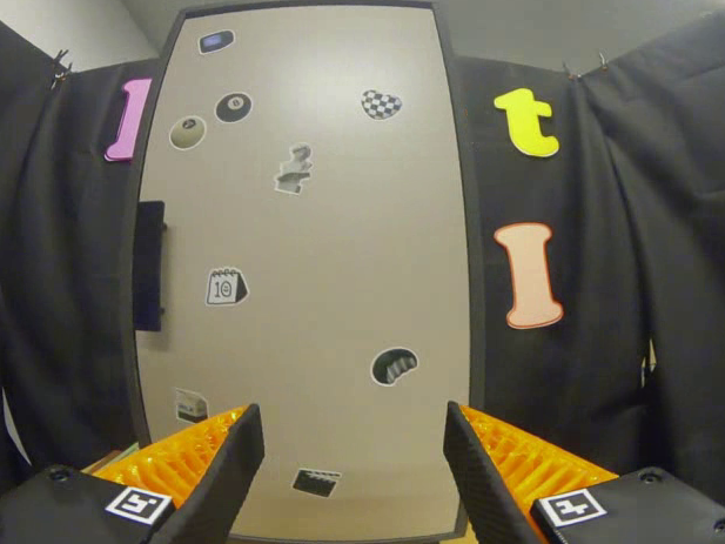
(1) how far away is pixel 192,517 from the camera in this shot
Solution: 6.5 cm
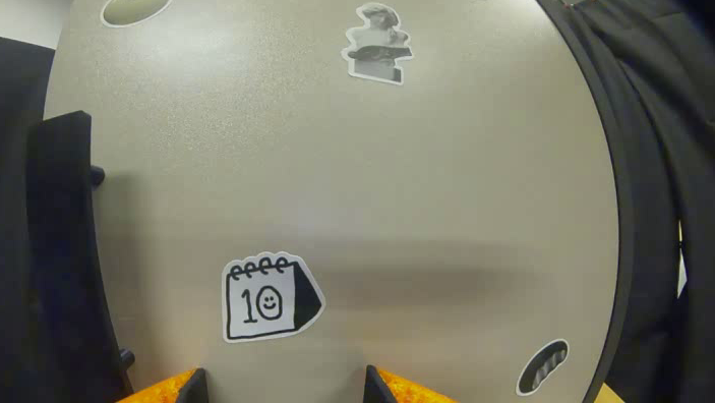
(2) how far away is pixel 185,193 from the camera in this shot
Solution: 13.1 cm
